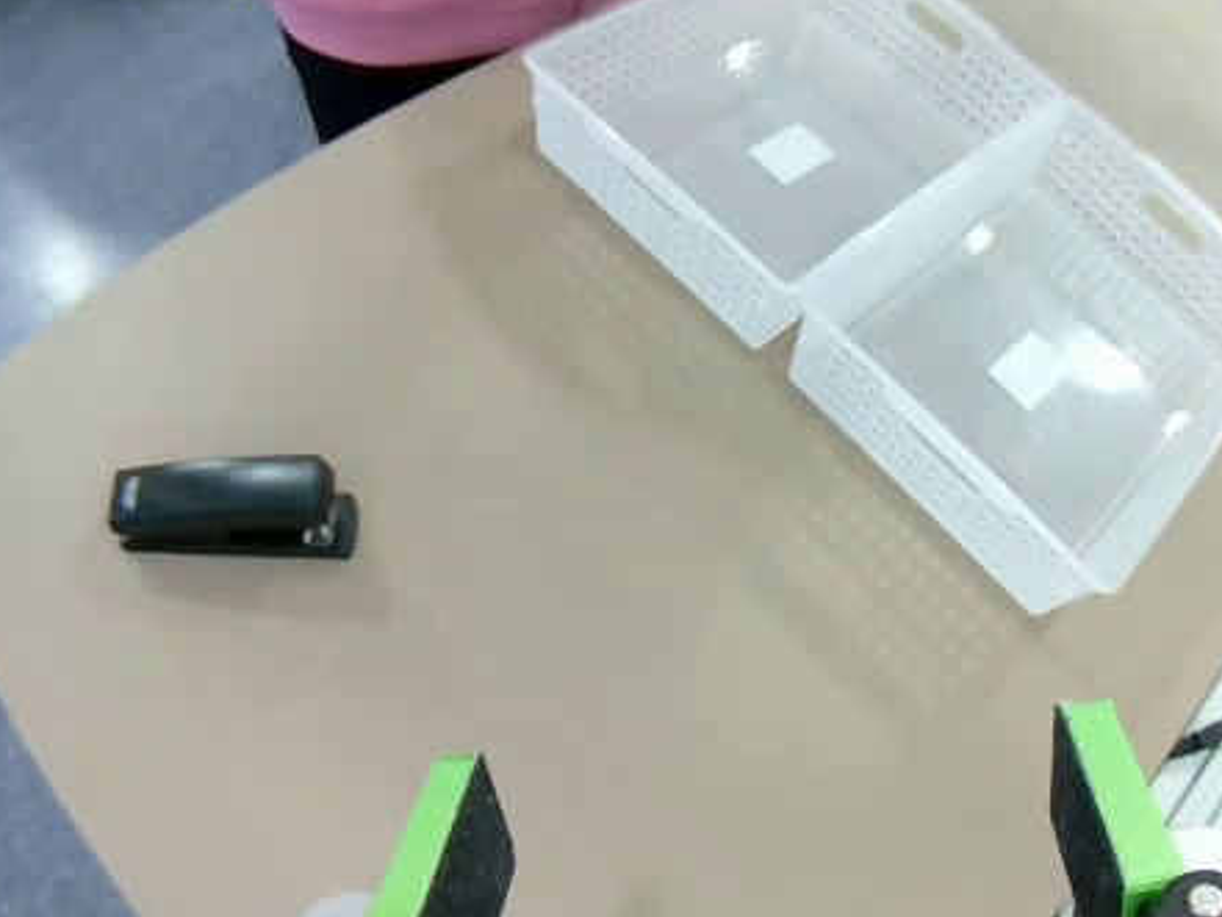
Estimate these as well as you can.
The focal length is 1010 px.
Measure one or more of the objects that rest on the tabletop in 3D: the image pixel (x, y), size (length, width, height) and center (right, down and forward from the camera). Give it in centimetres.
black stapler: [292, 505]; [11.6, 3.3, 5.5]; [-18.0, 2.6, 45.2] cm

